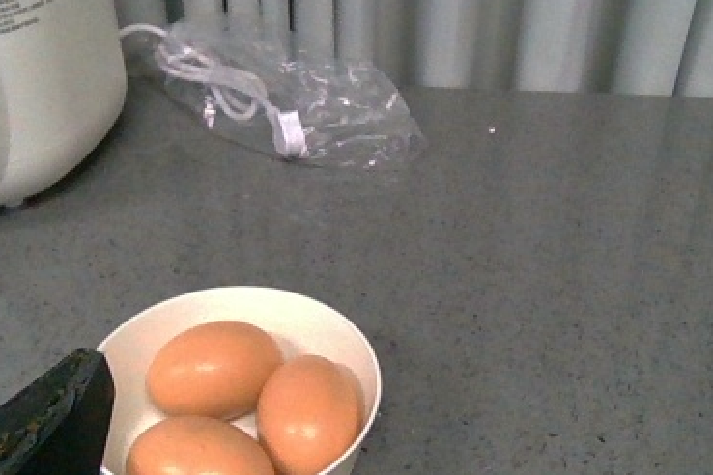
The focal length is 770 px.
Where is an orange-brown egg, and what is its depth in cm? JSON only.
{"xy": [211, 371], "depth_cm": 32.0}
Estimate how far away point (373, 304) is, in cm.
42.1
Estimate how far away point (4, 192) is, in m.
0.466
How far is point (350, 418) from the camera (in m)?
0.302
